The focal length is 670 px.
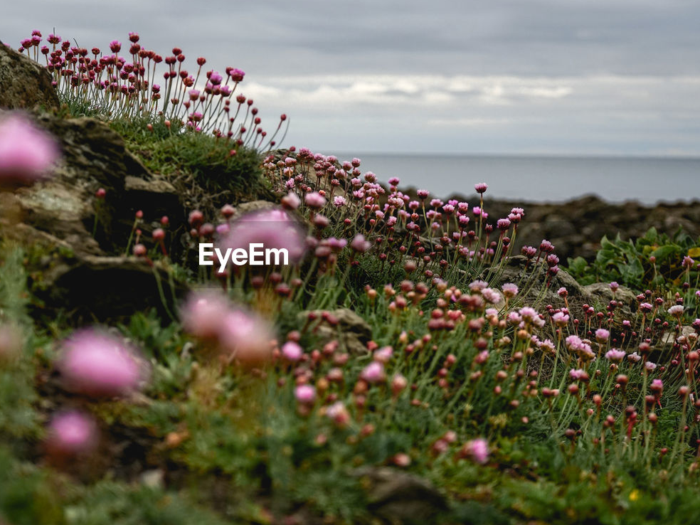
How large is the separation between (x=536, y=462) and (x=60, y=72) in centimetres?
652

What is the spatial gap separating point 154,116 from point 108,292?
124 inches

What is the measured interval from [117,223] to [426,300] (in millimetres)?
2690

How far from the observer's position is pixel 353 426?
11.1 feet

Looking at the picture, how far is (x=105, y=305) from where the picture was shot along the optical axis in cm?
404

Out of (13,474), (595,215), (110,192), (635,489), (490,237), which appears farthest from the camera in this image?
(595,215)

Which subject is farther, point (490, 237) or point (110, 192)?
point (490, 237)

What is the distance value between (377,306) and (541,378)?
7.07 ft

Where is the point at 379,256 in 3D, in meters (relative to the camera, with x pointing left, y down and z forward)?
(-0.28, -0.06, 6.34)

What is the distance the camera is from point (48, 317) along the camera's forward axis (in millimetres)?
3845

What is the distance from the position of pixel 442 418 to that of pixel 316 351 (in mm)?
919

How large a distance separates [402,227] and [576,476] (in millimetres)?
4007

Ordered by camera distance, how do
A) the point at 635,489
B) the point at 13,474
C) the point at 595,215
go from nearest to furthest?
the point at 13,474
the point at 635,489
the point at 595,215

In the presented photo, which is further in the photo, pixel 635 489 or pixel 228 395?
pixel 635 489

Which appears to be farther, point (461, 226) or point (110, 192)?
point (461, 226)

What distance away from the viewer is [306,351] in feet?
13.4

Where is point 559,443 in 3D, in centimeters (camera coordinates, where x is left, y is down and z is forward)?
(-142, 123, 463)

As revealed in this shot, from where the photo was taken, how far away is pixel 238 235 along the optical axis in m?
4.39

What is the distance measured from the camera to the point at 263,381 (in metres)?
3.63

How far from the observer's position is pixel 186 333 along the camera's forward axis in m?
4.06

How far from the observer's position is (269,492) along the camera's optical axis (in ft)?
10.1

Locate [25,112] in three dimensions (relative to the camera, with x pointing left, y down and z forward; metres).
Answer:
(2.56, -1.18, 5.14)

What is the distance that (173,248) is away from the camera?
5.10m
